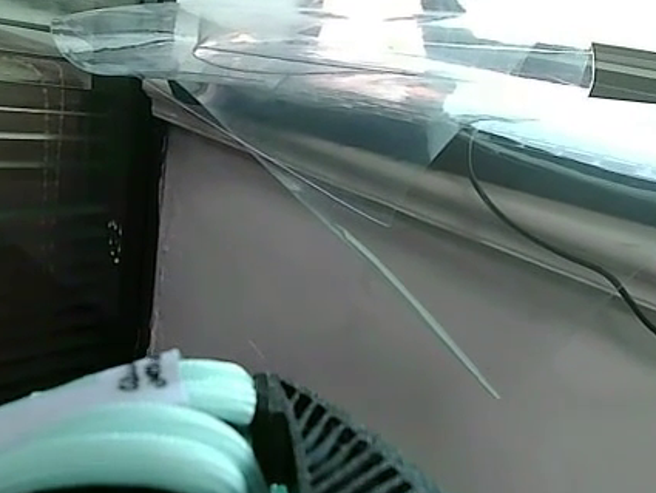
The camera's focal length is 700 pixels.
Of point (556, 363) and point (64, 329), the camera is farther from point (64, 329).
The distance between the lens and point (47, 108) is 546 millimetres.
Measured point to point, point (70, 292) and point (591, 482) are 447 millimetres apart.
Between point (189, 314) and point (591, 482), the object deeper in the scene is point (189, 314).
